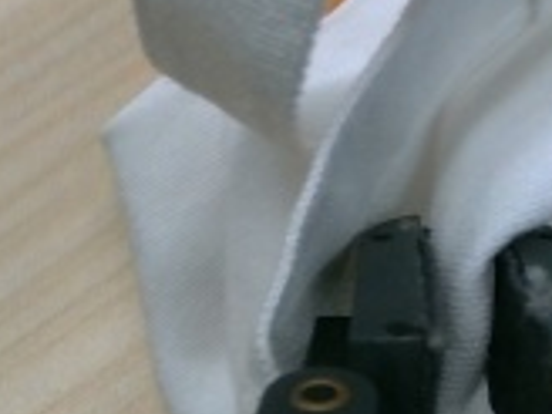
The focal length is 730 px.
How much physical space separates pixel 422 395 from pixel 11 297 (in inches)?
3.66

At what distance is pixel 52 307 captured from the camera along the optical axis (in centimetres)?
14.0

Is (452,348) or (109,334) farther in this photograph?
(109,334)

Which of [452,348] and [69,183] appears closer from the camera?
[452,348]

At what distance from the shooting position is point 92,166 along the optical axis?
0.15m

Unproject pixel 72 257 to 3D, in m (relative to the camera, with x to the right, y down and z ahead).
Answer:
(-0.037, 0.009, 0.143)

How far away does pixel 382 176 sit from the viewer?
9.9 cm

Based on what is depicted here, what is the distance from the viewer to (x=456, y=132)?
98 mm

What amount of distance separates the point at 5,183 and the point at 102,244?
0.02m

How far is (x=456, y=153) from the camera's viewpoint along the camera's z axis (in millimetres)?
96

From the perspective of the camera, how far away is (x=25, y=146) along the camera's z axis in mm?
151

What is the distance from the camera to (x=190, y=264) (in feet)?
0.42

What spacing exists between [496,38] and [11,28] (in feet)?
0.33

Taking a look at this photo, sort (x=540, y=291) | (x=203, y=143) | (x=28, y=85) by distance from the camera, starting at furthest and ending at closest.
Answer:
(x=28, y=85)
(x=203, y=143)
(x=540, y=291)

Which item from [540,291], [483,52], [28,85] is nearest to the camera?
[540,291]

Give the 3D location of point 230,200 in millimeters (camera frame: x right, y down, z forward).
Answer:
(-7, -1, 131)

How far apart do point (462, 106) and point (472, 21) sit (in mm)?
13

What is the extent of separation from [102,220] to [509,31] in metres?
0.08

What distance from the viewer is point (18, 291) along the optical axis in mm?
142

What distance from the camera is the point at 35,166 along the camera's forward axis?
150 millimetres

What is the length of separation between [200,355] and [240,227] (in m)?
0.02

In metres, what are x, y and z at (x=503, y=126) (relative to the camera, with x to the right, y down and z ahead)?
(0.029, -0.011, 0.092)
